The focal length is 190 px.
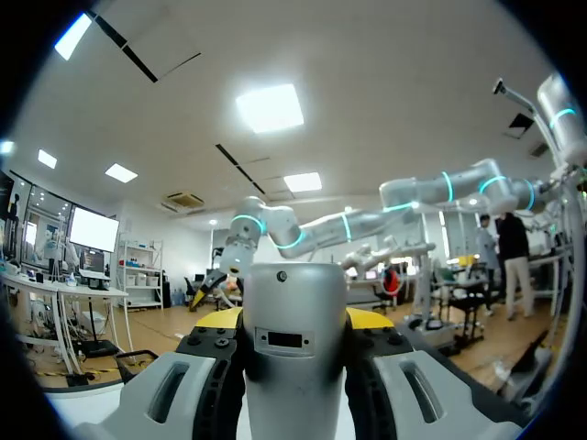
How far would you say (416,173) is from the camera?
306.9cm

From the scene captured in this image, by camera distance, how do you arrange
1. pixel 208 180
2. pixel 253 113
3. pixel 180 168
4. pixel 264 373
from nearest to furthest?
pixel 264 373, pixel 253 113, pixel 180 168, pixel 208 180

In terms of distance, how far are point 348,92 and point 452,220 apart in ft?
13.978

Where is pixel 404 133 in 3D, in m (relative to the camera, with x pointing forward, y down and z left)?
(2.100, -1.250, -1.413)

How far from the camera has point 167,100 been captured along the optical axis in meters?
1.356

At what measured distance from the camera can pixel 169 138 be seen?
1.933m

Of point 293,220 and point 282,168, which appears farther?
point 282,168

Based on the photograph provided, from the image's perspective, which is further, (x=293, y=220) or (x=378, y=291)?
(x=378, y=291)

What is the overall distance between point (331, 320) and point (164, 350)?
102.96 inches

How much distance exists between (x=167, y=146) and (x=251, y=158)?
1276mm

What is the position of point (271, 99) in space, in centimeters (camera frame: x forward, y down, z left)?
(157.7, -123.3, 25.3)

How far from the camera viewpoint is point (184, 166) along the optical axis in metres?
2.611

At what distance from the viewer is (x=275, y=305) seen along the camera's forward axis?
78mm

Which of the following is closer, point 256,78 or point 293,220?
point 293,220

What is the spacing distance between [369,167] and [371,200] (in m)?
1.361

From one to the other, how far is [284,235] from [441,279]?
240.8 cm

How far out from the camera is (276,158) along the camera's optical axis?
8.911 feet

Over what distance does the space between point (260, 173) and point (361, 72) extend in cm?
226.1

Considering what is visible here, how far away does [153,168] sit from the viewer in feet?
8.059

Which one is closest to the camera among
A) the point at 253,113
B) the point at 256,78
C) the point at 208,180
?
the point at 256,78

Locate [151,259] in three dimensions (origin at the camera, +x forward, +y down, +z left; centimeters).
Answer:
(393.3, 85.3, 377.9)

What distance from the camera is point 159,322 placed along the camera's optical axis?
2547 mm

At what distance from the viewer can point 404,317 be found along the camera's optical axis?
201.6 centimetres
